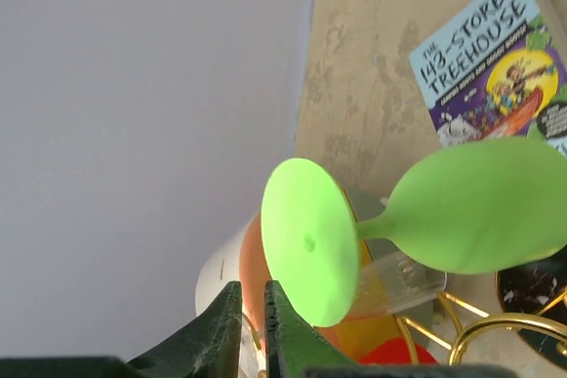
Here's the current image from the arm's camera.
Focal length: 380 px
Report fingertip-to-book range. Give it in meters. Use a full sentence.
The gap from the gripper tips to the book is around 0.341 meters.
